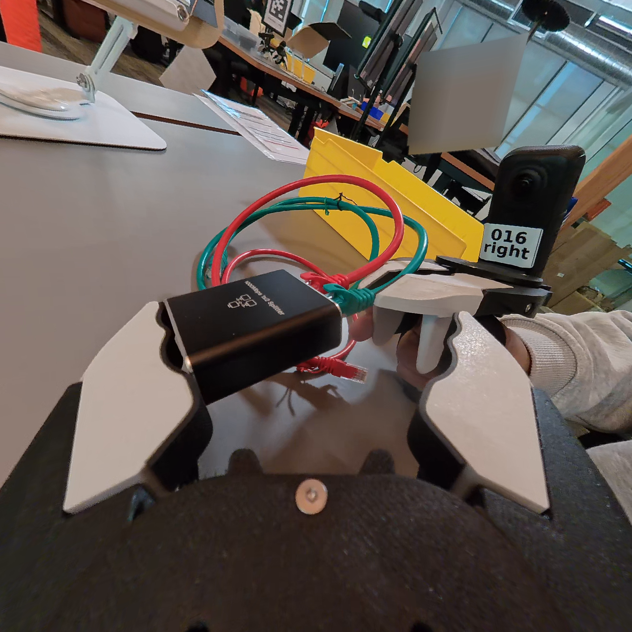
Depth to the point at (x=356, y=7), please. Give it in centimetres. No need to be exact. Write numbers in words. four hundred sixty-six centimetres
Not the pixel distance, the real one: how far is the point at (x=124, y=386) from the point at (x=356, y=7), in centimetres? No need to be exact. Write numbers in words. seven hundred fifteen centimetres
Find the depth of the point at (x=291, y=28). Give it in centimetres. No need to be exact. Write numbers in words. three hundred ninety-eight centimetres
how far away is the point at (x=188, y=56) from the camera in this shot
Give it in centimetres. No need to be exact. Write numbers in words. two hundred two centimetres
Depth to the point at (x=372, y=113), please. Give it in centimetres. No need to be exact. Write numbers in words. three hundred sixty-seven centimetres
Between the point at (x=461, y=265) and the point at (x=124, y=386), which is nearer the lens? the point at (x=124, y=386)
